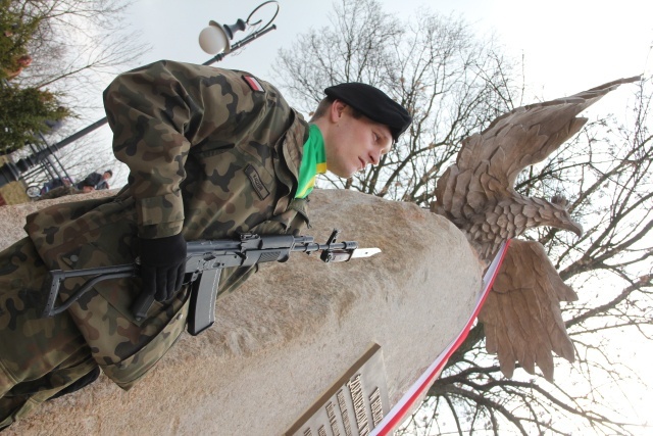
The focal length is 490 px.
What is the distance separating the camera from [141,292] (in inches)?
57.9

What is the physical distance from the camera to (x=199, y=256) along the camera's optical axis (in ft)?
5.07

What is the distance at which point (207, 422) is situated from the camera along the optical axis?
2334mm

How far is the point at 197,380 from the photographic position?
231 centimetres

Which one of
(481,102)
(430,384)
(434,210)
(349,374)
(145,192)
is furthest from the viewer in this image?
(481,102)

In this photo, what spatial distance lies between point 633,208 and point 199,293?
8305 mm

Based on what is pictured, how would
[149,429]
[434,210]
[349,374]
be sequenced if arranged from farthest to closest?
[434,210], [349,374], [149,429]

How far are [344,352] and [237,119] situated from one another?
185cm

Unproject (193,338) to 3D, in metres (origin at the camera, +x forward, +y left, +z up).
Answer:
(2.41, 0.65, -0.59)

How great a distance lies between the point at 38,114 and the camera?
8000 mm

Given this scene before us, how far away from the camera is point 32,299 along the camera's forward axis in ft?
4.73

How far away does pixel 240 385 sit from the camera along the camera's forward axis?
245 cm

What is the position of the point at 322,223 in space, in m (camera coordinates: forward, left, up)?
(3.97, 0.03, -0.04)

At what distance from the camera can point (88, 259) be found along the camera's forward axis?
4.74ft

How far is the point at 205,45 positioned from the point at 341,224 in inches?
102

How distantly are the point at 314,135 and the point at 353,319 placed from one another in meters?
1.51

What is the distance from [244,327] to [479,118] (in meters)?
9.29

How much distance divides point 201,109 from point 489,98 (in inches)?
391

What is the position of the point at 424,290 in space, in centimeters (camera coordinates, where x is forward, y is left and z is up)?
(361, -72, -53)

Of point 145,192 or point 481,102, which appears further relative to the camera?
point 481,102

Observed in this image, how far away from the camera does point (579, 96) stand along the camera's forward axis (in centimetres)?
408

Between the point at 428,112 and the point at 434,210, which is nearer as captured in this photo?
the point at 434,210

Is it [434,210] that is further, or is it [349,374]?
[434,210]
